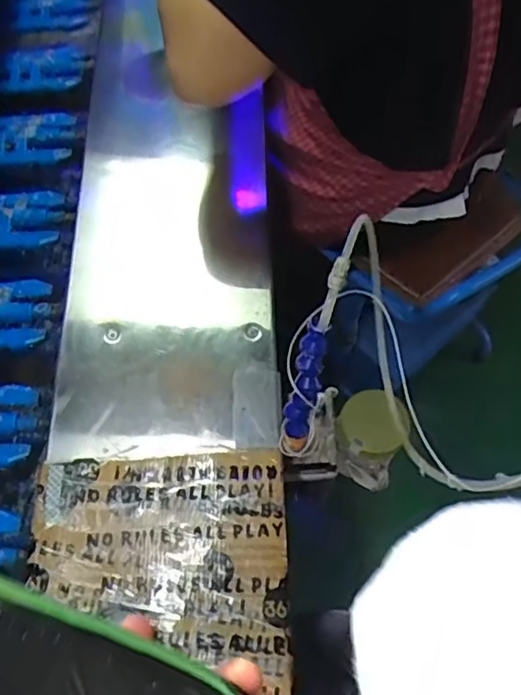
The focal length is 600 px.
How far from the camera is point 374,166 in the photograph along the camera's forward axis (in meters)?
0.852

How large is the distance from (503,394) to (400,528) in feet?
1.598

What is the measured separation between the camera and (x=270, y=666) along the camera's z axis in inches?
20.23

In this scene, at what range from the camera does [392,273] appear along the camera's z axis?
1061 mm

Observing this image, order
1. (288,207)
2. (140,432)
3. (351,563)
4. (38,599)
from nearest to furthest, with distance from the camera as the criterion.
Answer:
(38,599)
(140,432)
(288,207)
(351,563)

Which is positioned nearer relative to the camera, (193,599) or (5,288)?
(193,599)

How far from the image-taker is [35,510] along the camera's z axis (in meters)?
0.572

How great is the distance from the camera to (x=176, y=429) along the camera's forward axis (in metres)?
0.622

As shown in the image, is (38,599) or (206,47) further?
(206,47)

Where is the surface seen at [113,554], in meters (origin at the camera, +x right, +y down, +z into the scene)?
(-0.139, 0.196, 0.557)

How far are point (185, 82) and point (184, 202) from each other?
70.0cm

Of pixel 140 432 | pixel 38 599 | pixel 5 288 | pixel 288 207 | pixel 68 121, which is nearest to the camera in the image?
pixel 38 599

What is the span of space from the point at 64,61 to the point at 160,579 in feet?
2.560

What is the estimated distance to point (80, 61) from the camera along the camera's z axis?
0.947m

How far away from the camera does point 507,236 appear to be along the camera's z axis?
3.501 ft

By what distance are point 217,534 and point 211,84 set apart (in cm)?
47.8

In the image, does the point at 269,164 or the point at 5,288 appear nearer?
the point at 5,288

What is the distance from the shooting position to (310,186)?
91.3cm

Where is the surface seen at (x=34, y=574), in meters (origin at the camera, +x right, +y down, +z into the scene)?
(-0.212, 0.213, 0.549)

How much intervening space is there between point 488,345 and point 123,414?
3.557 ft

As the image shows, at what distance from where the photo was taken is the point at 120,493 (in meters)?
0.585

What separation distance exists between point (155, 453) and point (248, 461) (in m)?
0.096

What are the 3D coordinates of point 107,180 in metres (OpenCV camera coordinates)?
(-0.355, -0.386, 1.403)
